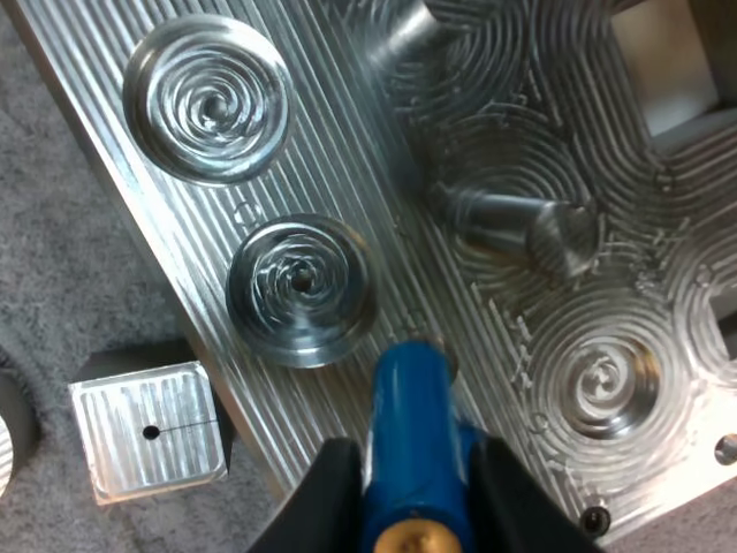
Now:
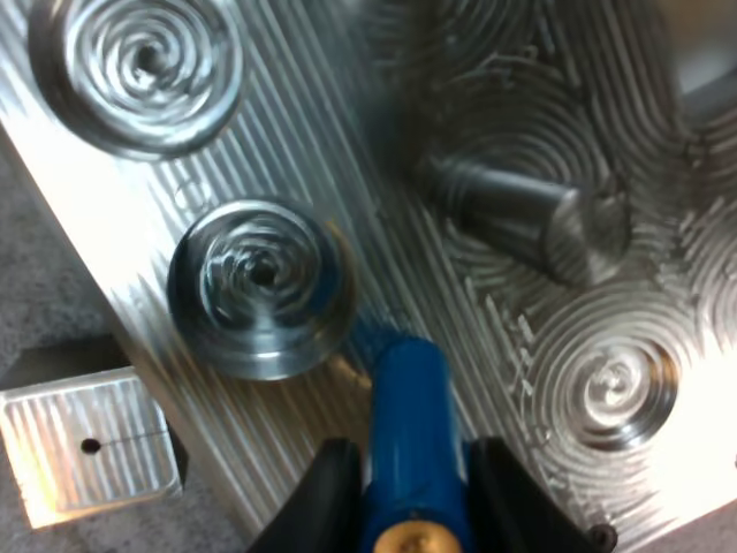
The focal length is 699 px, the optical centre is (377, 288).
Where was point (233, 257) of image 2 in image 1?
[276, 268]
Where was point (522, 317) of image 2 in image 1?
[520, 318]
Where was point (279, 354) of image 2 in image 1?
[314, 349]
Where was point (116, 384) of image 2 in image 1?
[177, 377]
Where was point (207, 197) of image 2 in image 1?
[259, 215]
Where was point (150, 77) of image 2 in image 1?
[213, 122]
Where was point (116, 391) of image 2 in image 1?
[177, 383]
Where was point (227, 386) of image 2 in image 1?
[271, 374]
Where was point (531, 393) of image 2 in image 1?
[530, 385]
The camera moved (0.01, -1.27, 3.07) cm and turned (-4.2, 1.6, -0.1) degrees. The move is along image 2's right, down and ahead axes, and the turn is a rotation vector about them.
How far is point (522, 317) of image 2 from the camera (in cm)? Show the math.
In image 1: (520, 318)
Lens distortion: small
Corrected for the turn = (520, 318) rotated by (4.2, -1.6, 0.1) degrees = (500, 267)
Parallax in y = 267 - 317 = -50 px
Pixels from centre = 267 - 288 = -21 px
Depth = (focal length * move down - pixels from centre * move ahead) / parallax = (699 * (-1.27) - (-21) * 3.07) / (-50) = (-887.73 - (-64.47)) / (-50) = -823.26 / (-50) = 16.5 cm
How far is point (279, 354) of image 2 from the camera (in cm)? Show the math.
In image 1: (314, 349)
Lens distortion: small
Corrected for the turn = (314, 349) rotated by (4.2, -1.6, 0.1) degrees = (294, 298)
Parallax in y = 298 - 354 = -56 px
Pixels from centre = 298 - 288 = 10 px
Depth = (focal length * move down - pixels from centre * move ahead) / parallax = (699 * (-1.27) - 10 * 3.07) / (-56) = (-887.73 - 30.7) / (-56) = -918.43 / (-56) = 16.4 cm
